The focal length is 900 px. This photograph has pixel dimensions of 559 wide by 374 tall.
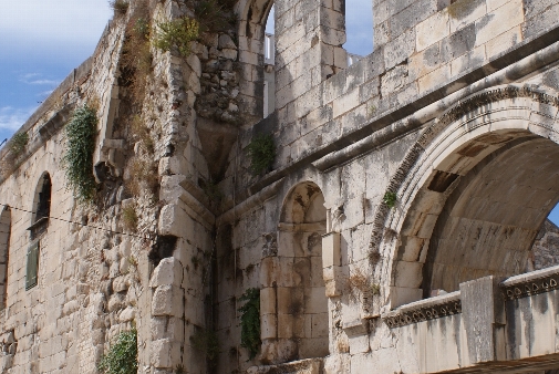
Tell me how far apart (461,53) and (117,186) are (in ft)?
17.9

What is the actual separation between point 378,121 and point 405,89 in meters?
0.42

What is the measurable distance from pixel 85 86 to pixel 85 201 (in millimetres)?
2079

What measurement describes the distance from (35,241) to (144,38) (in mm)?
4537

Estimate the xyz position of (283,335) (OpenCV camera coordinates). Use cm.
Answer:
(5, 155, 945)

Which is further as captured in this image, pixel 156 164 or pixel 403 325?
pixel 156 164

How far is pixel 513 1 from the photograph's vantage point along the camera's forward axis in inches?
286

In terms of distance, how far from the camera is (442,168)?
777cm

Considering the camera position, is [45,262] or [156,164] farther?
[45,262]

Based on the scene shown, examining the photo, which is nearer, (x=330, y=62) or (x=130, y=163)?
(x=330, y=62)

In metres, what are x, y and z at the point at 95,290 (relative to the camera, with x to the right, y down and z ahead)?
(-2.30, 1.30, 11.46)

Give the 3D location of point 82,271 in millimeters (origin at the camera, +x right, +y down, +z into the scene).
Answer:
(-2616, 1124, 12132)

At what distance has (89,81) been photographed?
1347 cm

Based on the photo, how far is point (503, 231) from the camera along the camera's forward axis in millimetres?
8752

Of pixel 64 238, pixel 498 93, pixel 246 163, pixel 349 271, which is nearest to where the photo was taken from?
pixel 498 93

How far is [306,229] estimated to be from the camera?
32.3ft

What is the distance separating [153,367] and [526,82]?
5.00 meters

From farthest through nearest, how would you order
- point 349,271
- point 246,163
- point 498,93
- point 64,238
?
1. point 64,238
2. point 246,163
3. point 349,271
4. point 498,93

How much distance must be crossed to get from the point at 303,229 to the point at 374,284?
180 cm

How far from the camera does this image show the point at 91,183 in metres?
12.3

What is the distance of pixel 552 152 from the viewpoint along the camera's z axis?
307 inches

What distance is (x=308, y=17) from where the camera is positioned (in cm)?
994

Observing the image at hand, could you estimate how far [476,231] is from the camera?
27.8ft
